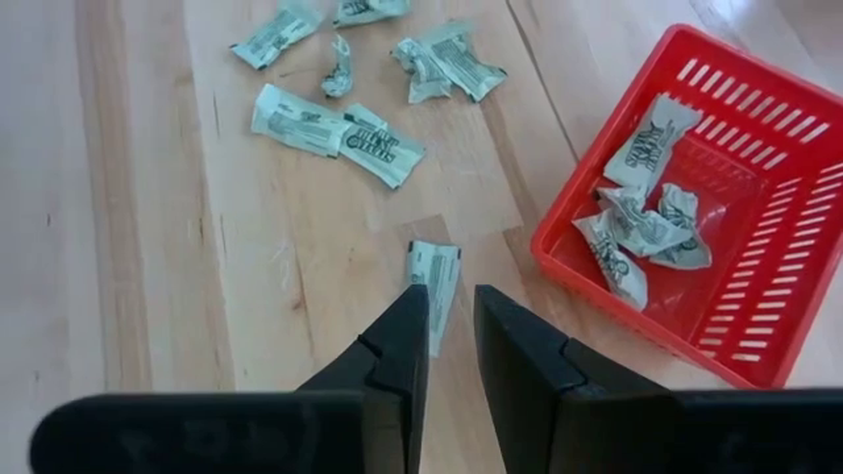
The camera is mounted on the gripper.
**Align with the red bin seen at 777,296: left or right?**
right

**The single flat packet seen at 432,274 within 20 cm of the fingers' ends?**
yes

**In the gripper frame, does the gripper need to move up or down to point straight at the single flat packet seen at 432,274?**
down

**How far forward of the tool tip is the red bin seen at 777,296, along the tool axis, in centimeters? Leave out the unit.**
7.6

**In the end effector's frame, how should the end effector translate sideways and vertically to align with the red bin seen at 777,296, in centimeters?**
right: 15.2, down: 3.9

